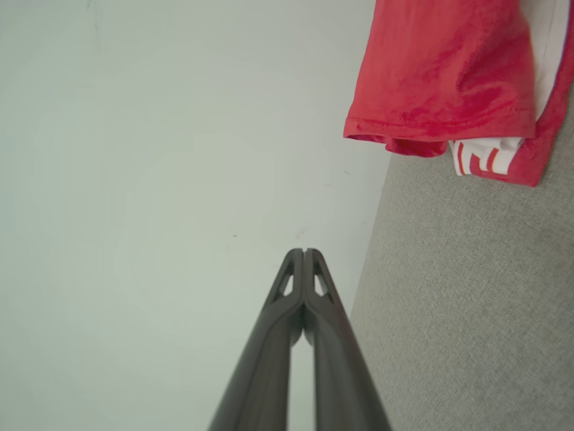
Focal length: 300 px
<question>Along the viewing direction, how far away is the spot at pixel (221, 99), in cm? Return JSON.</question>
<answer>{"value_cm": 45.2}</answer>
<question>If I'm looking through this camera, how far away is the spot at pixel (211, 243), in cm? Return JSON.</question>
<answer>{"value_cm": 52.1}</answer>
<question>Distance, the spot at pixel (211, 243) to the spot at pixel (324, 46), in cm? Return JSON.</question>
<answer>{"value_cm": 36.3}</answer>
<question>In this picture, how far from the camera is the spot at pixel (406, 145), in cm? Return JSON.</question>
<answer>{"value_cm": 18.6}</answer>
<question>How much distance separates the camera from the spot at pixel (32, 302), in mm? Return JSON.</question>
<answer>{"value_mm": 567}</answer>
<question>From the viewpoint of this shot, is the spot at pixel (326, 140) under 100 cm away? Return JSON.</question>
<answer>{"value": true}</answer>
